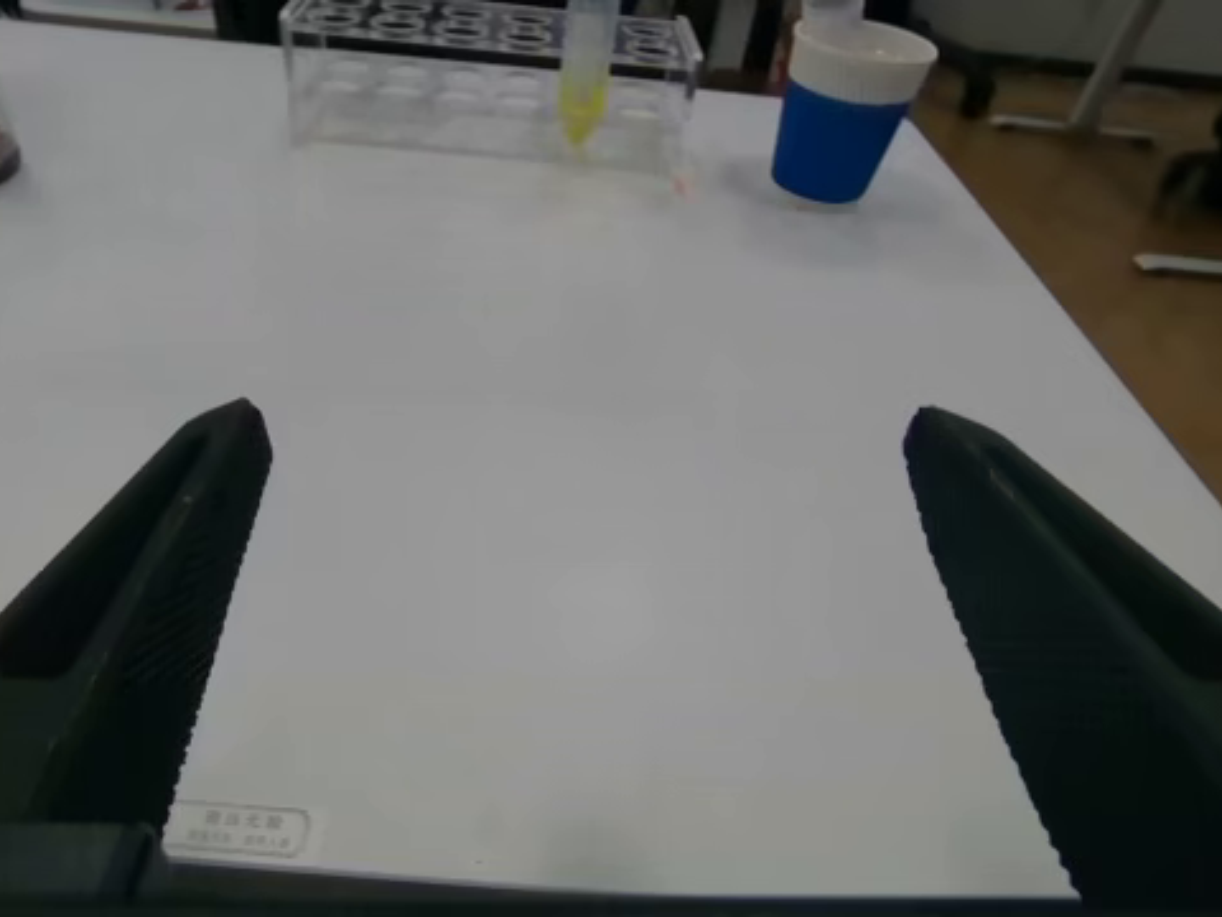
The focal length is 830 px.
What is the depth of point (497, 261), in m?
0.424
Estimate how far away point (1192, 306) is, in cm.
194.1
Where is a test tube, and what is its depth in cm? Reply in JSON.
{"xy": [579, 87], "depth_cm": 49.0}
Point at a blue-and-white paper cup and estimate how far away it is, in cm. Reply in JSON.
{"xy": [856, 67], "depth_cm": 43.2}
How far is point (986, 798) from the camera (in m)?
0.233
